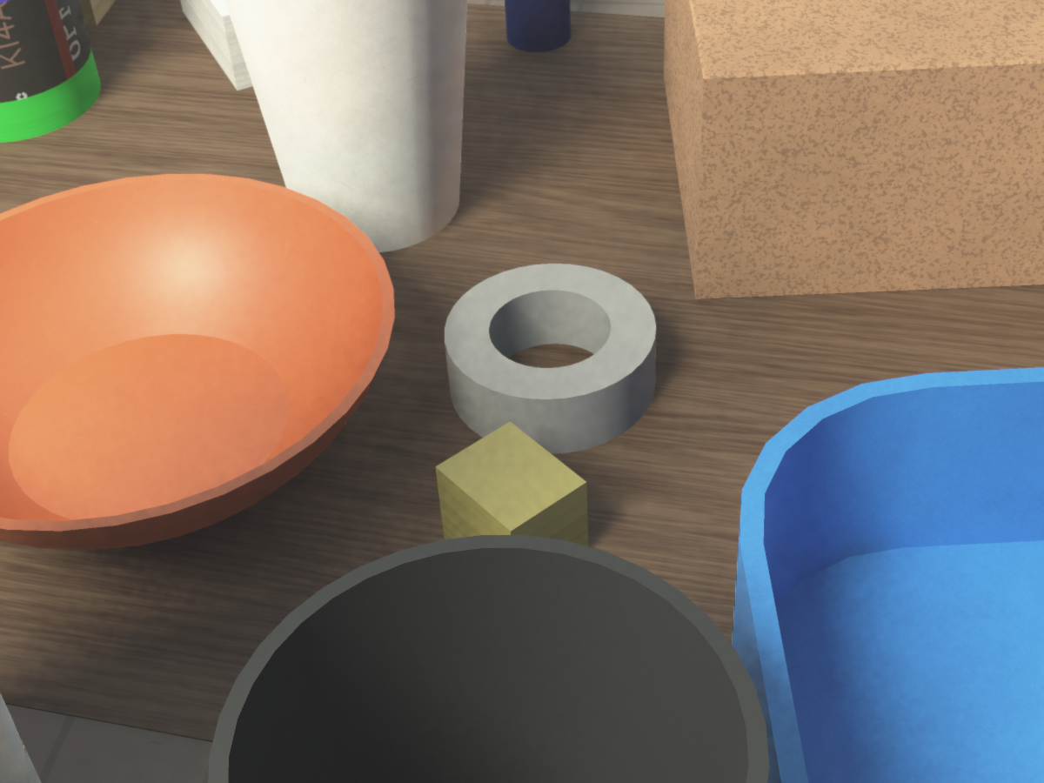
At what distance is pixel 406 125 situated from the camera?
424 mm

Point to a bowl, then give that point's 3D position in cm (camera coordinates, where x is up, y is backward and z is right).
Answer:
(175, 352), at (1.1, -41.8, -9.6)

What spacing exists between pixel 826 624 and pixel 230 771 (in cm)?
15.9

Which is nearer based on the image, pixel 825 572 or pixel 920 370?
pixel 825 572

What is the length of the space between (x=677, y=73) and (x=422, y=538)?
0.179 metres

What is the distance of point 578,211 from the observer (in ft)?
1.527

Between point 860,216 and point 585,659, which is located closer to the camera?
point 585,659

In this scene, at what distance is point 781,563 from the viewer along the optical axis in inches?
13.12

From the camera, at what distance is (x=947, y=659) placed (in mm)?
329

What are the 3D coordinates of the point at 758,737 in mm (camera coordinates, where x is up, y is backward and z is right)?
(-51, -224, 35)

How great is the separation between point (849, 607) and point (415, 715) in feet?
0.384

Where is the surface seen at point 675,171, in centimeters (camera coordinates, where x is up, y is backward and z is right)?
(7.0, -47.9, 4.9)

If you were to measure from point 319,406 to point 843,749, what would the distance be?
157mm

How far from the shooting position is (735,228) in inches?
16.26

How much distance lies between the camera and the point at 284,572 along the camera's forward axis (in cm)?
36.2

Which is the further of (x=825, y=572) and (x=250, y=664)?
(x=825, y=572)

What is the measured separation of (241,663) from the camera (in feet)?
1.121

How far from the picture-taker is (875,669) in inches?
12.91
